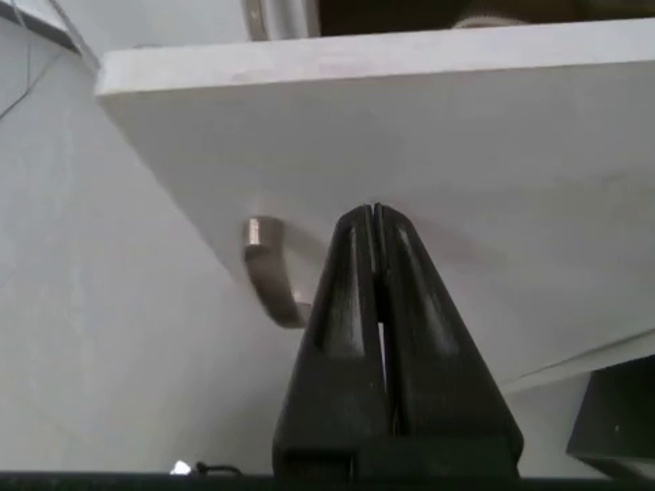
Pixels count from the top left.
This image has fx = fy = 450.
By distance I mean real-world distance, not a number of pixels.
(1) How far do you reckon point <231, 393> is from point <48, 404>? Round it.
Solution: 38 centimeters.
(2) Distance, point <6, 112> to point <17, 176>? Round it.
Solution: 24 centimeters.
(3) Which is further off, point <6, 112> or point <135, 302>?
Solution: Point <6, 112>.
(4) quick check: point <48, 404> or point <92, 217> closer to cam?
Solution: Point <48, 404>.
(5) Quick one: depth of point <33, 97>? Round it.
Solution: 125 centimeters.
(6) Estimate how far from the lens point <17, 176> is. Round it.
Solution: 115 centimeters.
(7) I'd like the distance from the camera to point <231, 393>. Round it.
Solution: 87 centimeters.
